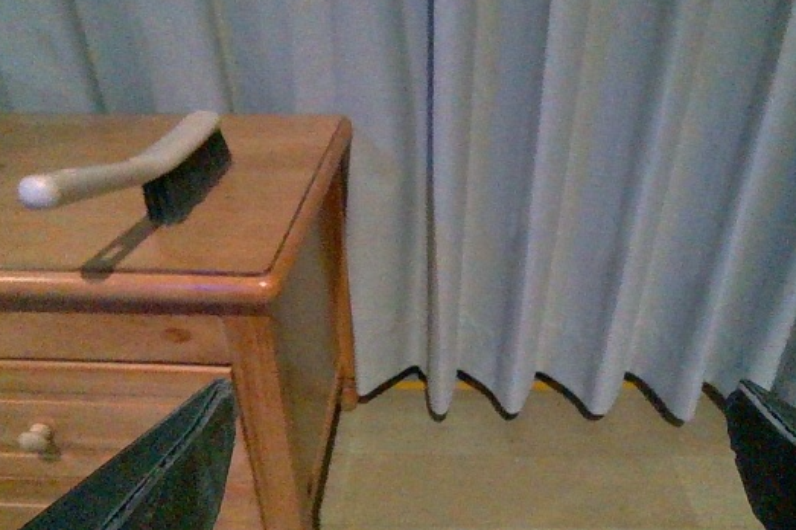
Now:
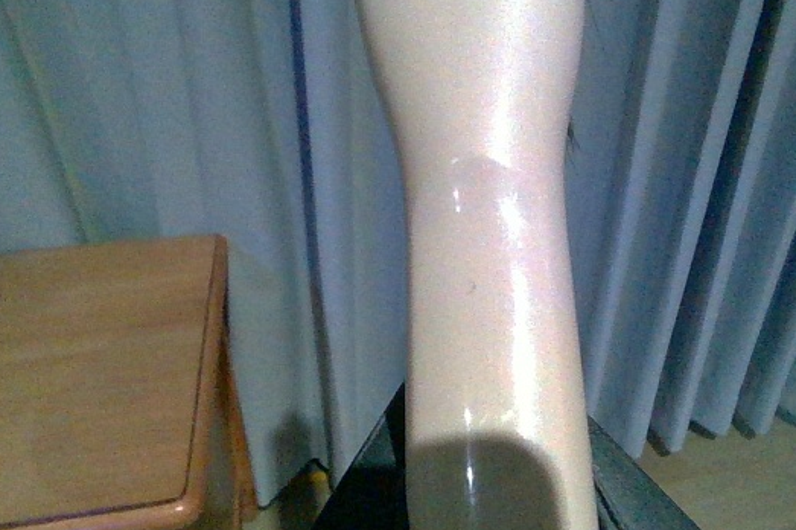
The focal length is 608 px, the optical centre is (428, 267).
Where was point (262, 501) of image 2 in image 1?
[361, 391]
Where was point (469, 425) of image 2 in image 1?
moved
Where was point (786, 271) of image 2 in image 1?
out of view
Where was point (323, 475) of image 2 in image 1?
[421, 384]
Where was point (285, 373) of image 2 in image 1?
[394, 264]
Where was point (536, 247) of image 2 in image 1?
moved
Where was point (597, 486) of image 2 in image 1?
on the gripper
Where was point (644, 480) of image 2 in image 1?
on the gripper
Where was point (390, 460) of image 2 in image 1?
on the gripper
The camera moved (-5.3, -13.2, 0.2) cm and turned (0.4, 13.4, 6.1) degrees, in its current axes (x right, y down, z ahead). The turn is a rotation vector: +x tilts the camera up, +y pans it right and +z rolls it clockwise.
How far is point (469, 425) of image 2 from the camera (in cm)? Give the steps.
In image 1: it moved, so can't triangulate
Estimated depth: about 7.1 cm
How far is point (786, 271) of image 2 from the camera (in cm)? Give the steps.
In image 1: out of view, so can't triangulate
Estimated depth: about 94.9 cm
